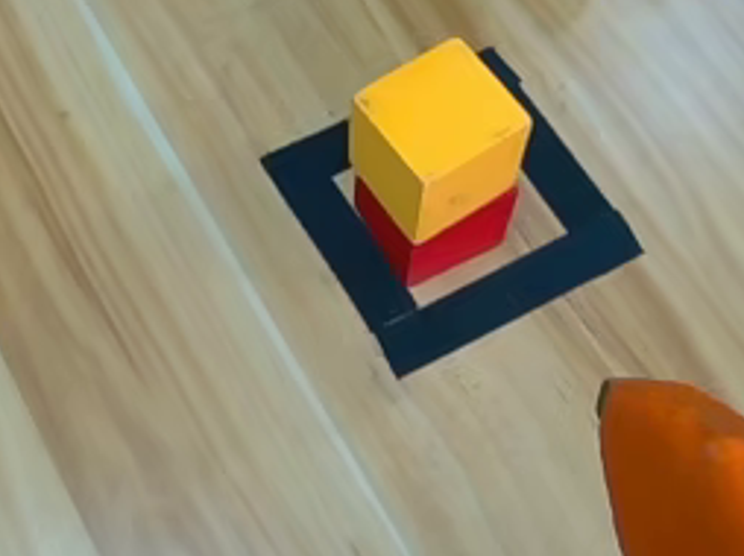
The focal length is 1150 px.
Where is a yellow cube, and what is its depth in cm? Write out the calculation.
Pixel: (437, 130)
Edges: (364, 183), (510, 96)
Span in pixels = √((510 − 364)² + (183 − 96)²) = 170 px
Real span ≈ 5.3 cm
Depth = focal length × real span ÷ span in pixels = 1150 × 5.3 ÷ 170 = 35.9 cm
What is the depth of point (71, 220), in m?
0.433
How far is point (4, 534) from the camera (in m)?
0.392
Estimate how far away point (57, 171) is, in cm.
44.1
